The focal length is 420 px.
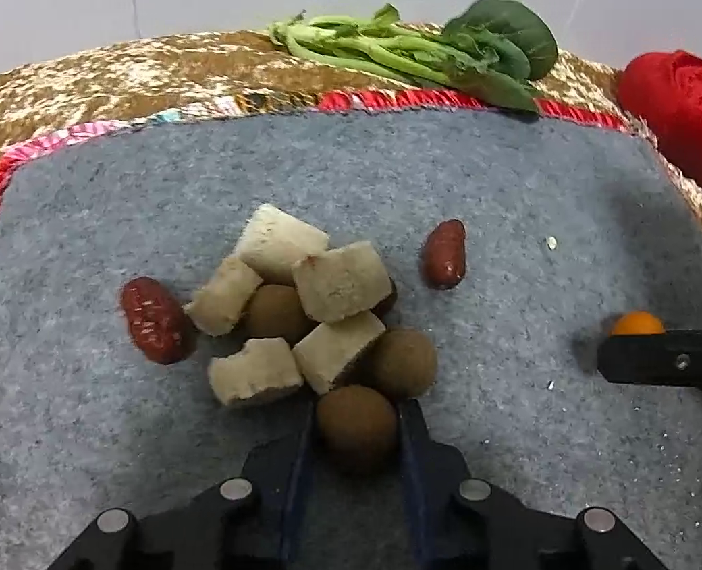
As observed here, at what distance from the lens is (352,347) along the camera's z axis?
0.119 metres

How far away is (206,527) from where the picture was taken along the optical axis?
0.063m

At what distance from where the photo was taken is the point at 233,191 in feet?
0.542

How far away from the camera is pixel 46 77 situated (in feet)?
0.670

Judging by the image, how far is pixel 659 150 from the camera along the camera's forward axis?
276 millimetres

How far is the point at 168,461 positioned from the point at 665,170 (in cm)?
33.2

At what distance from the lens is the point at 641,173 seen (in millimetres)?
220

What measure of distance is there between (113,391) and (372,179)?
0.135 meters

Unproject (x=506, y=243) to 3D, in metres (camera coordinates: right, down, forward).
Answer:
(0.070, -0.019, 0.177)

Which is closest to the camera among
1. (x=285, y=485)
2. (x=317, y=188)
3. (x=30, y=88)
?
(x=285, y=485)

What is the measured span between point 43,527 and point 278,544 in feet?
0.280

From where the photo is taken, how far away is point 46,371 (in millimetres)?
110

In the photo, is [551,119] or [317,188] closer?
[317,188]

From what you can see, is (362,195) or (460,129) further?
(460,129)

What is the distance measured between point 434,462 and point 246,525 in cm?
4.4

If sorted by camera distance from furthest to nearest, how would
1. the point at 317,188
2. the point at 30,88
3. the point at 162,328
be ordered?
1. the point at 30,88
2. the point at 317,188
3. the point at 162,328

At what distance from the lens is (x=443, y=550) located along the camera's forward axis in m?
0.063

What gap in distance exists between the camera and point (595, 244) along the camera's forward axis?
0.186m

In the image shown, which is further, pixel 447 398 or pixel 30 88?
pixel 30 88

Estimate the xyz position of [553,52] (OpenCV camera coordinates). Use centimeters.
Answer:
(13.3, -15.7, 22.2)

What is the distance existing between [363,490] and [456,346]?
6.2cm

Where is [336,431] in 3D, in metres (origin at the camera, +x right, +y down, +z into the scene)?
(-0.004, 0.039, 0.106)

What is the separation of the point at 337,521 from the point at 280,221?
0.320ft
